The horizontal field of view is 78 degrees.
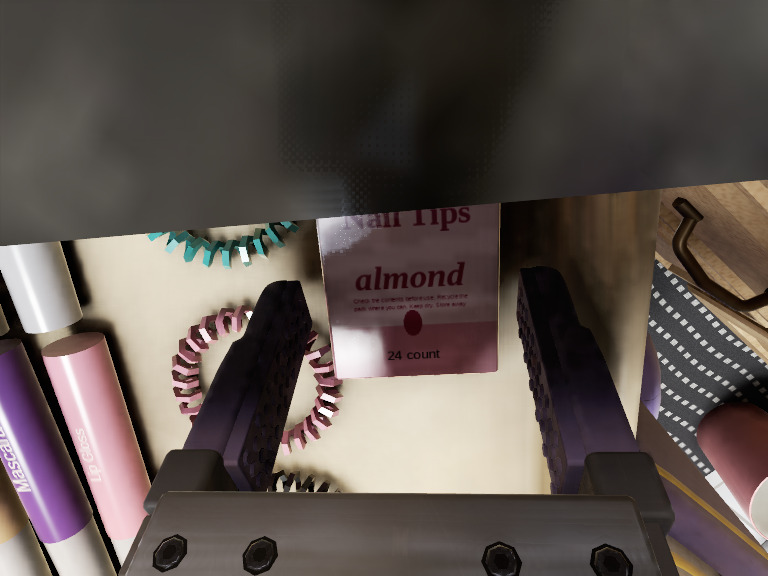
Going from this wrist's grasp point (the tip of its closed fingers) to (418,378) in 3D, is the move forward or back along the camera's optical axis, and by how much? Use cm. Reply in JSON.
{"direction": "forward", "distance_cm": 3.4}

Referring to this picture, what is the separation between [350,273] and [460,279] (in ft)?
0.102

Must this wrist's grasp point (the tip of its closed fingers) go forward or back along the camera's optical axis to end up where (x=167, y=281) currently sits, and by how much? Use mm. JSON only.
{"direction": "forward", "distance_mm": 25}

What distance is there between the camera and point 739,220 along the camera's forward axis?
0.970ft

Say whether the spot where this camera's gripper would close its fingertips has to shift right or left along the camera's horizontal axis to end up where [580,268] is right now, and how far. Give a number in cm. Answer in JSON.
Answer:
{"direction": "right", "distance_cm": 4.2}

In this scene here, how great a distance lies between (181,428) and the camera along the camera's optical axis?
175 millimetres

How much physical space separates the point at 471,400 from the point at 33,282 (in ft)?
0.470

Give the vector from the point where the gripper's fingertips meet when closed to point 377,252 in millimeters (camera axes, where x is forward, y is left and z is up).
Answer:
(0, 9, 12)

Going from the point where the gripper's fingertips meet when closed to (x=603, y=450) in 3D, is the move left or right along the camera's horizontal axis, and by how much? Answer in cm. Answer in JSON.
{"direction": "right", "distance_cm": 3.0}

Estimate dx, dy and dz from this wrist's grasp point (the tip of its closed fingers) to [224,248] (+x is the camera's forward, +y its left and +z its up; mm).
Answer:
(12, 55, 14)

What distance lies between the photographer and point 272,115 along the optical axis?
0.068 feet

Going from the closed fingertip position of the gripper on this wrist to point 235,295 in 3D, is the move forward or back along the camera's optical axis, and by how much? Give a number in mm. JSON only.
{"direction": "forward", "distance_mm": 26}

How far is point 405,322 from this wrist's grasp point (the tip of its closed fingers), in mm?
11

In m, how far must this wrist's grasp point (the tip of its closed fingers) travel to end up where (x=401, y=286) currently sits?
0.005

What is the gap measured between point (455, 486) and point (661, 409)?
894mm

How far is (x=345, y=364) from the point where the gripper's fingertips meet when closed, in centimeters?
3.1

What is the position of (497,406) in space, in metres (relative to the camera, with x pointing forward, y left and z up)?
(0.167, -0.040, -0.042)

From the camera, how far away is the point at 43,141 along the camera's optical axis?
0.021 m

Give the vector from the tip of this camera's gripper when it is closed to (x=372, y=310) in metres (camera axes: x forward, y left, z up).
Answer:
(0.006, 0.010, -0.004)

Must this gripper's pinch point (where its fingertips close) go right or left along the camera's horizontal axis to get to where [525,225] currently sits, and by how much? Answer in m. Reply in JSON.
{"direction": "right", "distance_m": 0.036}
